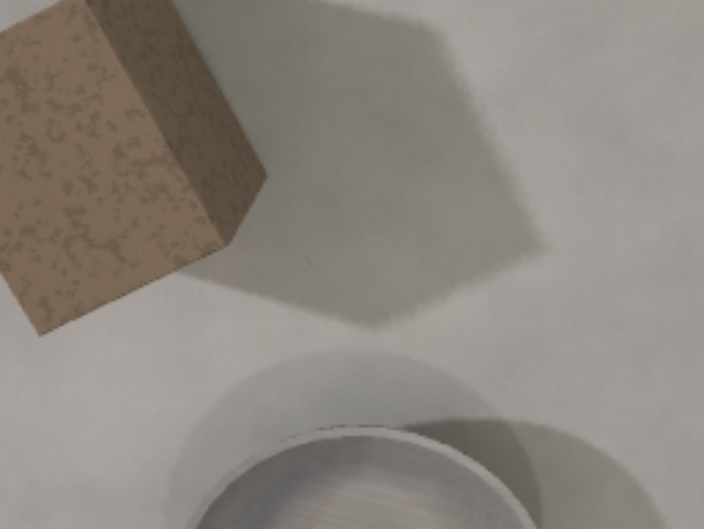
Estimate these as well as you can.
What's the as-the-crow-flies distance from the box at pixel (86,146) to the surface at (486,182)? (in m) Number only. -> 0.127
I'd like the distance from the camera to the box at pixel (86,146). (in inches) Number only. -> 13.2
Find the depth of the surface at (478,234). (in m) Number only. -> 0.406
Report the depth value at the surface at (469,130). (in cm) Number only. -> 39.5
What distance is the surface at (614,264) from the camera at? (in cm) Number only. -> 40.5
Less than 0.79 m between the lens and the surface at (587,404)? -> yep
